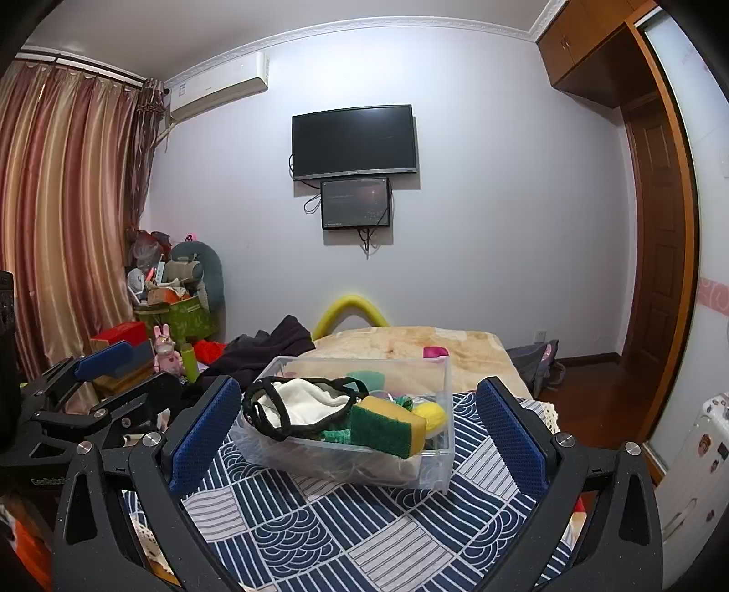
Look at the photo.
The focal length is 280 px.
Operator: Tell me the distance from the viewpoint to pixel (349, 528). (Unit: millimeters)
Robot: approximately 205 mm
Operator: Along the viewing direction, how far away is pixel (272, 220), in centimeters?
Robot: approximately 164.3 cm
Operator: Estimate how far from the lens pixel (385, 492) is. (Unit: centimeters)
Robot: approximately 24.4 cm
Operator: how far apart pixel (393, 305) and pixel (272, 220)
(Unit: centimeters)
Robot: approximately 91.4 cm
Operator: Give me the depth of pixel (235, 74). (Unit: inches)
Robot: approximately 50.3 in
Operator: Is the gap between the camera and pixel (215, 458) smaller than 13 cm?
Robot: no
